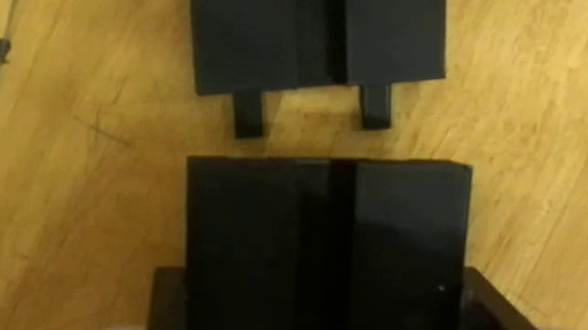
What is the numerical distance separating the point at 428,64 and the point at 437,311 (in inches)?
2.51

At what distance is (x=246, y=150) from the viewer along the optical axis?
187 millimetres

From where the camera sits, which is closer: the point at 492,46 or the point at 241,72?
the point at 241,72

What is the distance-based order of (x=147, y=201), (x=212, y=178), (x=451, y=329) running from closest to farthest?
1. (x=212, y=178)
2. (x=451, y=329)
3. (x=147, y=201)

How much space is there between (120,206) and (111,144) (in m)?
0.017

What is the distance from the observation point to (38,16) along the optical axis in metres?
0.172

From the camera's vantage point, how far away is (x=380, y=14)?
175 mm

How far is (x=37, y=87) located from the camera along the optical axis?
0.174 metres

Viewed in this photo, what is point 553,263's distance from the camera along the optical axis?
8.23 inches

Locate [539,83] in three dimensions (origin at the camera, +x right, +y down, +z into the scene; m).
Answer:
(0.067, -0.022, 0.202)

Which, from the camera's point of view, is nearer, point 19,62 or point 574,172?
point 19,62

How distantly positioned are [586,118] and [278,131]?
0.287ft

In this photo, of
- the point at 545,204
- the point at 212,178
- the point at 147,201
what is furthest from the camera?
the point at 545,204

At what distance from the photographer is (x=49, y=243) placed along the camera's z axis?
0.587 ft

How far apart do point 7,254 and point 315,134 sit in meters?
0.092

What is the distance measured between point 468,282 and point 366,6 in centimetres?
7.1

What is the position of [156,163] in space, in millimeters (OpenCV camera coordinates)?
(-38, -1, 182)

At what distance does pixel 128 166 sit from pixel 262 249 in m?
0.058

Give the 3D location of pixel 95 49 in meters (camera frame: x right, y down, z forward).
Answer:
(-0.053, -0.031, 0.176)

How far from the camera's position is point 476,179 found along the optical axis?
201 millimetres

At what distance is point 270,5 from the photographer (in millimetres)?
170

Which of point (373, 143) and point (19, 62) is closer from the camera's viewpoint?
point (19, 62)

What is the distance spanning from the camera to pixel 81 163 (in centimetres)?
17.8
